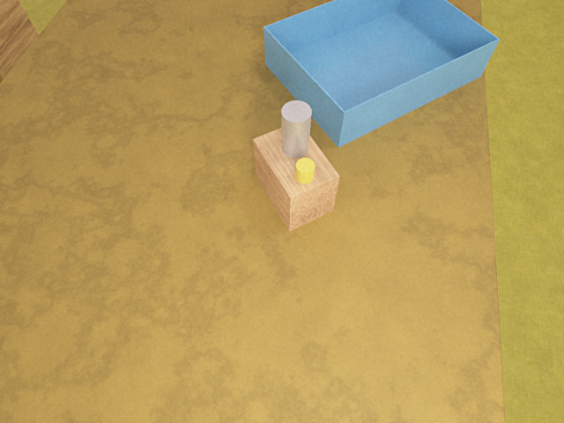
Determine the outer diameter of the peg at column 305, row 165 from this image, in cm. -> ~2.1 cm
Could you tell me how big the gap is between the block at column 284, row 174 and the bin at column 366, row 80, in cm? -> ~6.2 cm
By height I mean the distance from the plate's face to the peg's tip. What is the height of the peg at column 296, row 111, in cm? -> ~6.1 cm
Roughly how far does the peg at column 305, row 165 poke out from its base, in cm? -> ~2.1 cm
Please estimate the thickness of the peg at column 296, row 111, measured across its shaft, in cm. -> ~3.2 cm
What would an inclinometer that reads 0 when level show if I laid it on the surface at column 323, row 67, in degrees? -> ~0 deg
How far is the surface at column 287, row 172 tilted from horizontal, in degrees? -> ~0 deg
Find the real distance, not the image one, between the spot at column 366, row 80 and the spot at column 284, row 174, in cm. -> ~28.5 cm
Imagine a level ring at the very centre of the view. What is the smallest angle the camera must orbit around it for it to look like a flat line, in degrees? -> ~59 deg
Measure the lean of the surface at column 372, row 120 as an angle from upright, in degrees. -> ~0 deg
